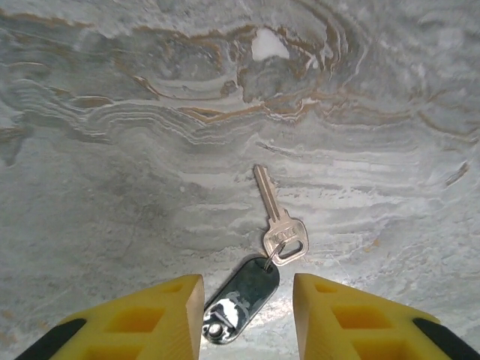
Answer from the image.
Not the length, the width: how wide is the black oval fob? Answer: around 2 cm
How long is the black oval fob from one end to the other? Answer: around 5 cm
How far into the scene is the silver key, counting from the camera? Answer: around 16 cm
How far away from the viewer does the black oval fob sit? Answer: around 15 cm
